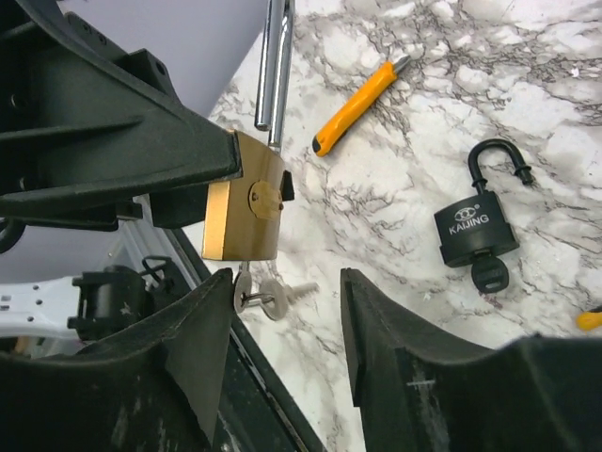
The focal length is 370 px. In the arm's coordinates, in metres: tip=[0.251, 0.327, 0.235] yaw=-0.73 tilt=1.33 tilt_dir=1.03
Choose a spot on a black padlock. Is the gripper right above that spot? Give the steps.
Black padlock: at (475, 231)
Going straight down, the gripper lands at: (289, 277)
Error right in the image ~ 0.036 m
Error up in the image ~ 0.069 m
Image right, in the arm's axes = (cos(yaw), sin(yaw)) = (cos(-0.73), sin(-0.73)) = (0.745, -0.667)
Image up, in the arm's axes = (-sin(yaw), cos(yaw)) = (0.667, 0.745)
Move = error right * image right + error up * image up = 0.036 * (0.745, -0.667) + 0.069 * (0.667, 0.745) = (0.073, 0.027) m
New position = tip + move = (0.251, 0.327) + (0.073, 0.027) = (0.324, 0.354) m
Distance to move = sqrt(0.073**2 + 0.027**2) = 0.078 m
Lined up (within 0.02 m)? 0.078 >= 0.02, so no
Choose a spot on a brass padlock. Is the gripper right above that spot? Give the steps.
Brass padlock: at (245, 204)
Going straight down, the gripper lands at: (289, 277)
Error right in the image ~ 0.005 m (measured in the arm's xy plane; from this camera angle, the point appears left of the landing spot)
Error up in the image ~ 0.018 m
Image right, in the arm's axes = (cos(yaw), sin(yaw)) = (cos(-0.73), sin(-0.73)) = (0.745, -0.667)
Image up, in the arm's axes = (-sin(yaw), cos(yaw)) = (0.667, 0.745)
Move = error right * image right + error up * image up = 0.005 * (0.745, -0.667) + 0.018 * (0.667, 0.745) = (0.016, 0.010) m
New position = tip + move = (0.251, 0.327) + (0.016, 0.010) = (0.267, 0.337) m
Distance to move = sqrt(0.016**2 + 0.010**2) = 0.019 m
Lined up (within 0.02 m)? 0.019 < 0.02, so yes
